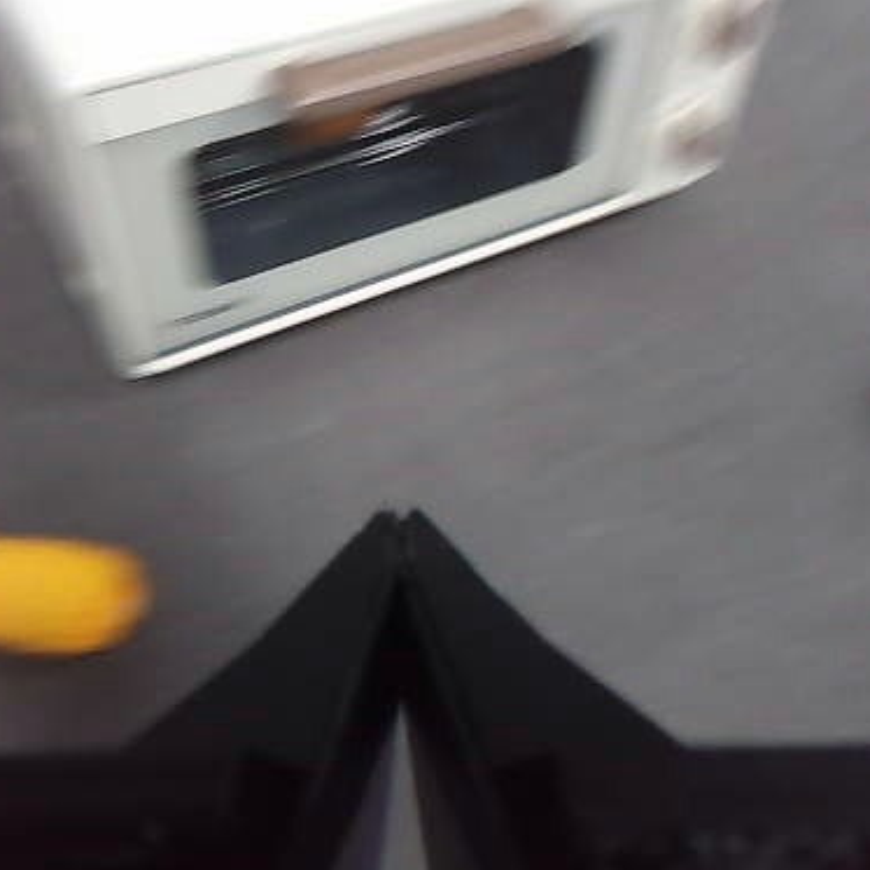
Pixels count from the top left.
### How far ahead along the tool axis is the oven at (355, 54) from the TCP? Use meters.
0.334 m

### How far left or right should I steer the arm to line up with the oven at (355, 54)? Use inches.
0.7 in left

